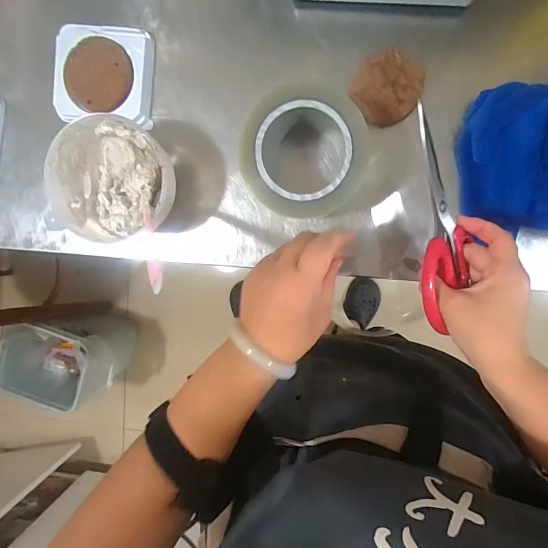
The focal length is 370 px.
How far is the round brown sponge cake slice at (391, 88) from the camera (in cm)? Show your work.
Edges: (387, 49), (386, 127)
Real span across the line of sight ≈ 8.1 cm
Apparent span = √((387 - 386)² + (127 - 49)²) = 78 px
Distance from the camera = focal length · real span / apparent span = 370 · 8.1 / 78 = 38.4 cm
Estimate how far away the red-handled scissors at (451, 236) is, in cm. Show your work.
Edges: (424, 110), (427, 320)
Real span across the line of sight ≈ 17.9 cm
Apparent span = √((427 - 424)² + (320 - 110)²) = 210 px
Distance from the camera = focal length · real span / apparent span = 370 · 17.9 / 210 = 31.5 cm
